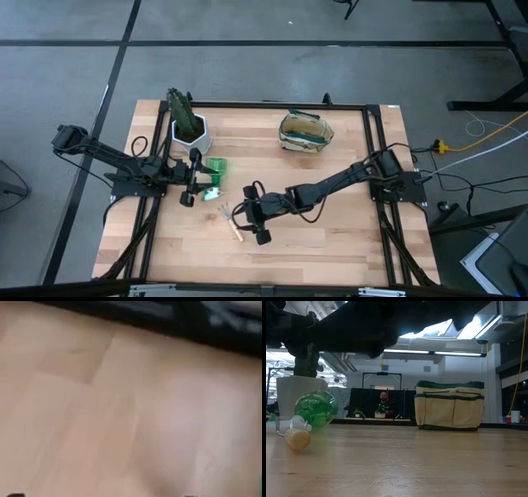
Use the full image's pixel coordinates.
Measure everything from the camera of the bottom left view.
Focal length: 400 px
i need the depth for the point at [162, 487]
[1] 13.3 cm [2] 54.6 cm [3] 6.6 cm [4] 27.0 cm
[4] 27.0 cm
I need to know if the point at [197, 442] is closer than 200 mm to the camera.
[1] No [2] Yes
[1] No
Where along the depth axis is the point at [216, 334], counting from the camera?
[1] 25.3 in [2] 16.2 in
[2] 16.2 in
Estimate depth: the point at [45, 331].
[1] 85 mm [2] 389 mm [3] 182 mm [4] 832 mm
[2] 389 mm
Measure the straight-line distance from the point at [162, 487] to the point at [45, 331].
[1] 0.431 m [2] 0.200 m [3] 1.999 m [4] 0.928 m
[2] 0.200 m
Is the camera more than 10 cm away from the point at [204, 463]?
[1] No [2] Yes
[2] Yes
